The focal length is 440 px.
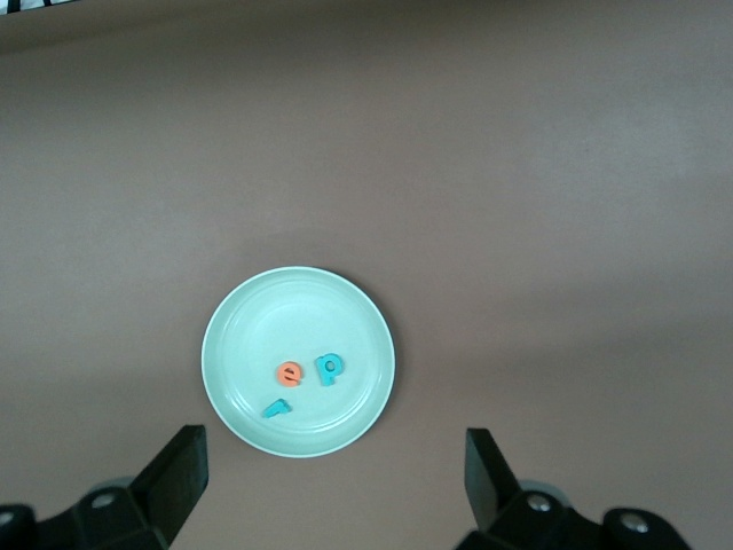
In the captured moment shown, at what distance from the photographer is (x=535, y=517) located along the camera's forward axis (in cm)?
9.9

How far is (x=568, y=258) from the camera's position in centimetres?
46.5

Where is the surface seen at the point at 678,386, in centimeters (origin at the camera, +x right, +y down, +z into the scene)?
(33.1, 11.8, 47.0)

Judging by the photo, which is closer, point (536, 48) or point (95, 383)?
point (536, 48)

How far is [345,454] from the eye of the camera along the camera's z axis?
0.48 m

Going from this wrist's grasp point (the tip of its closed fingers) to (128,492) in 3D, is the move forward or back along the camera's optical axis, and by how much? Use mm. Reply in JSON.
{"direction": "back", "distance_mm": 54}

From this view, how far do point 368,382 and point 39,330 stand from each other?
0.37 m

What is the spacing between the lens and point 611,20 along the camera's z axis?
450 millimetres

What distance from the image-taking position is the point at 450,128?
18.11 inches

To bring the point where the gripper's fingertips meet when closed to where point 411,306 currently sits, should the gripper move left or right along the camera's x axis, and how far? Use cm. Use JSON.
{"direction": "right", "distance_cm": 5.6}

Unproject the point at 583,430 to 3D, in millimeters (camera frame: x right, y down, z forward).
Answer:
(232, 166, 476)

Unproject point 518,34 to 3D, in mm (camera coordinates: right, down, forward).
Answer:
(153, -249, 453)

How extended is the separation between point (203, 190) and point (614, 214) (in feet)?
1.43

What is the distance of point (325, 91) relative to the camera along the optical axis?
18.15 inches

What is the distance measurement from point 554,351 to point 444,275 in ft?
0.47

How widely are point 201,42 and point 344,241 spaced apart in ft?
0.84

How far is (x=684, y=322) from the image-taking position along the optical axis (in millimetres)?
466

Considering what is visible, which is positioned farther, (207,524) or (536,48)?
(207,524)

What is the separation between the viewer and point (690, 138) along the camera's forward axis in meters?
0.45

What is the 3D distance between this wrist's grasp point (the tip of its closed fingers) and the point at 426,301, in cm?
31.8

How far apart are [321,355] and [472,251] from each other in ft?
0.64

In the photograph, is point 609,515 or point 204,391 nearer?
point 609,515

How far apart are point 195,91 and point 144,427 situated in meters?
0.37

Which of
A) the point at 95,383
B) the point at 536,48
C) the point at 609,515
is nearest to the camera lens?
the point at 609,515

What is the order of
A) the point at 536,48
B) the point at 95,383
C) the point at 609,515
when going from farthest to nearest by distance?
the point at 95,383
the point at 536,48
the point at 609,515

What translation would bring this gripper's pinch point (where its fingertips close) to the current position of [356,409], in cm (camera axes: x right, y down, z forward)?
(-0.3, 8.1, 30.6)

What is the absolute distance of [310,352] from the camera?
47.3 cm
